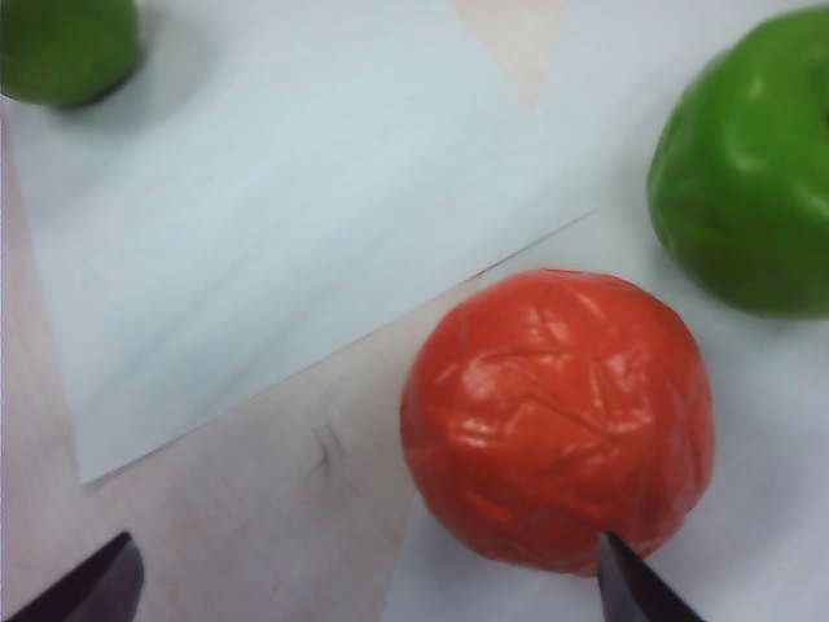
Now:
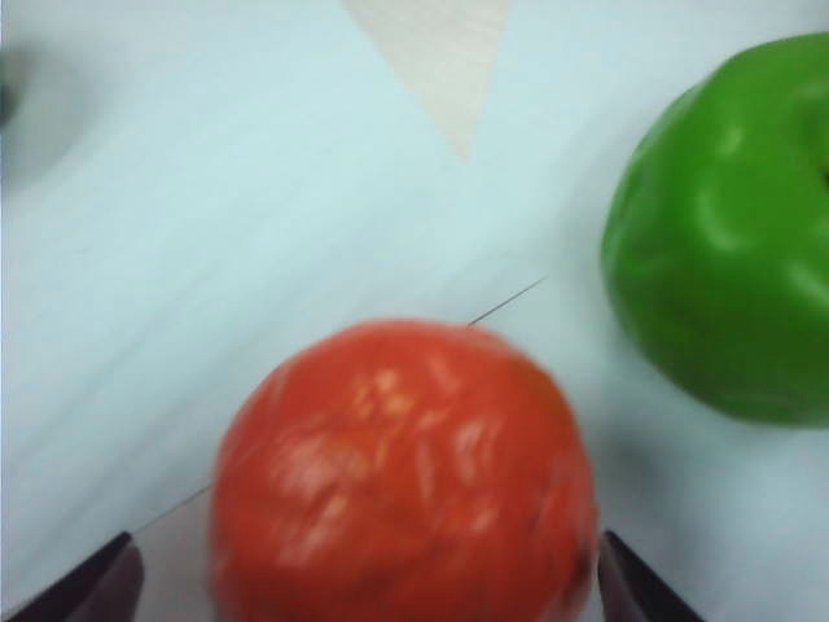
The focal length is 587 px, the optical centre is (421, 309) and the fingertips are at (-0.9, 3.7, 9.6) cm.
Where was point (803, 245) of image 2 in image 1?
[810, 167]
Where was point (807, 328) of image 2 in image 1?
[811, 232]
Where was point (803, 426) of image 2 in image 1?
[808, 318]
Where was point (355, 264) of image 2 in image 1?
[440, 194]
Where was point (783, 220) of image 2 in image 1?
[793, 148]
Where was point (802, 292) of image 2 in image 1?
[807, 203]
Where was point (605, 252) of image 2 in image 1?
[650, 181]
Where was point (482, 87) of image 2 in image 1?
[549, 50]
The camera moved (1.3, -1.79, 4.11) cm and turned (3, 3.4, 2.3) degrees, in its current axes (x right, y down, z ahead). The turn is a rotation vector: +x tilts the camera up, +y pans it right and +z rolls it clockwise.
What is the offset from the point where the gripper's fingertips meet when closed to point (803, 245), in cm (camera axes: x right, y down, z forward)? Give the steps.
Same point in image 1: (810, 167)
Lens distortion: small
With the camera's turn undone = (810, 167) rotated by (-3, -3.4, -2.3) degrees = (753, 190)
Disparity in y = 190 - 245 = -55 px
Pixels from centre = 190 - 309 = -119 px
Depth = (focal length · move down - pixels from centre · move ahead) / disparity = (587 · (-1.79) - (-119) · 4.11) / (-55) = (-1050.73 - (-489.09)) / (-55) = -561.64 / (-55) = 10.2 cm
Right of the camera = (x - centre x) · depth / focal length = (803 - 421) · 10.2 / 587 = 6.6 cm
Down from the camera = (y - centre y) · depth / focal length = (245 - 309) · 10.2 / 587 = -1.1 cm
From the fingertips = (right, down, depth) - fingertips = (6.6, -1.1, 10.2) - (-0.9, 3.7, 9.6) = (7.5, -4.8, 0.6) cm
Between the fingers? no
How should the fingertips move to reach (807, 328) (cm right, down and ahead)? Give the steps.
Same point in image 1: (811, 232)
Lens distortion: small
With the camera's turn undone = (811, 232) rotated by (-3, -3.4, -2.3) degrees = (758, 251)
Disparity in y = 251 - 328 = -77 px
Pixels from centre = 251 - 309 = -58 px
Depth = (focal length · move down - pixels from centre · move ahead) / disparity = (587 · (-1.79) - (-58) · 4.11) / (-77) = (-1050.73 - (-238.38)) / (-77) = -812.35 / (-77) = 10.6 cm
Right of the camera = (x - centre x) · depth / focal length = (807 - 421) · 10.6 / 587 = 7.0 cm
Down from the camera = (y - centre y) · depth / focal length = (328 - 309) · 10.6 / 587 = 0.3 cm
From the fingertips = (right, down, depth) - fingertips = (7.0, 0.3, 10.6) - (-0.9, 3.7, 9.6) = (7.9, -3.4, 1.0) cm
Between the fingers? no
